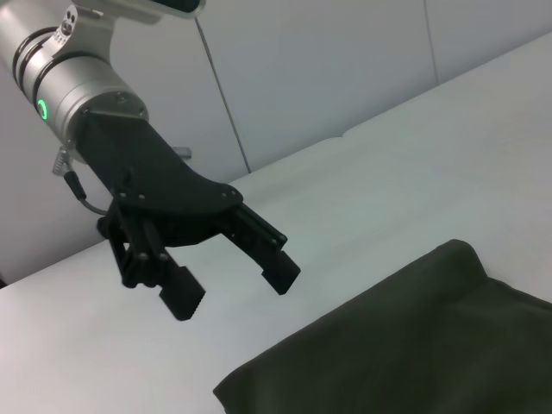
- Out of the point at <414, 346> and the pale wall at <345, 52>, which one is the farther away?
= pale wall
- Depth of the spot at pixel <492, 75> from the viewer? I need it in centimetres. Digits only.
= 89.1
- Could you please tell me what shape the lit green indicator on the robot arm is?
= The lit green indicator looks like a small ring.
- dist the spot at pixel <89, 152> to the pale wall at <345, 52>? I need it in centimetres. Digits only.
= 63.8
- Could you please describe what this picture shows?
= A robot arm with a black two-fingered gripper hovers over a white surface where a dark green cloth lies, with a pale panelled wall behind.
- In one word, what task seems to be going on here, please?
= Folding
